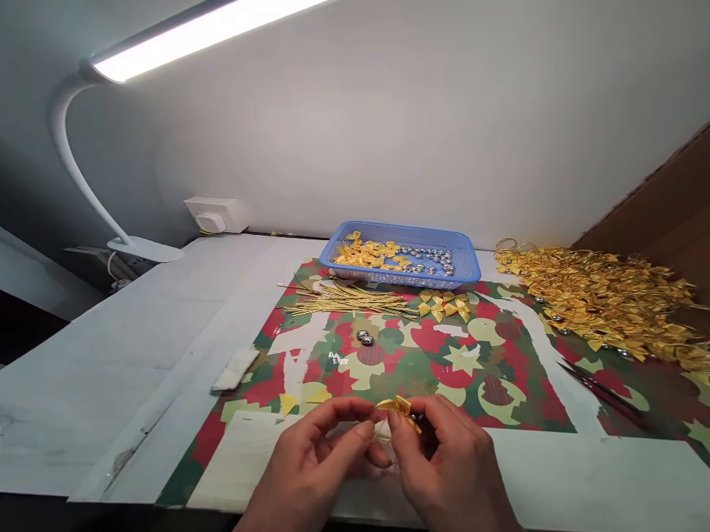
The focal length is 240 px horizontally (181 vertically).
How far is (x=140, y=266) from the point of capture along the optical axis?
0.511 m

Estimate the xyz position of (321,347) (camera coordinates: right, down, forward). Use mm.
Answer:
(-42, 142, 320)

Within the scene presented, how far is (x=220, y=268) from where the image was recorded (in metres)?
0.464

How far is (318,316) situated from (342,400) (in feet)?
0.529

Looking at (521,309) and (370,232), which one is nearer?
(521,309)

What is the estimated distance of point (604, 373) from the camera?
0.279 m

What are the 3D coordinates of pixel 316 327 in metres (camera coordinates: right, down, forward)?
(-0.052, 0.116, 0.348)

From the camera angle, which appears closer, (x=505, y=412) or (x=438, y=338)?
(x=505, y=412)

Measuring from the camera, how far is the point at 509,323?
0.348 metres

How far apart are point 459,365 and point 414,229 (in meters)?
0.347

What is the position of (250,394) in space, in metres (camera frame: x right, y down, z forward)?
(-0.112, 0.187, 0.277)

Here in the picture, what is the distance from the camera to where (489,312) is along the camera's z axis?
0.367m

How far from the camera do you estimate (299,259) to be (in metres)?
0.491

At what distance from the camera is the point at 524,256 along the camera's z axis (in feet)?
1.592

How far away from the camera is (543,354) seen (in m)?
0.302

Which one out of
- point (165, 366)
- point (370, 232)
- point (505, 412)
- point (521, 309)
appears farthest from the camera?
point (370, 232)

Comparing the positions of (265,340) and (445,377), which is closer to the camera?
(445,377)

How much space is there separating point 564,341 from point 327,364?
345 millimetres

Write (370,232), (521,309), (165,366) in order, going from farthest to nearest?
(370,232)
(521,309)
(165,366)

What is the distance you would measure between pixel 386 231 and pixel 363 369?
0.357 m

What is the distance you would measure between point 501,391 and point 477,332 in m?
0.098

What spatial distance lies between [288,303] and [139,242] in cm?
35.4

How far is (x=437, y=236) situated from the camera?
0.499m
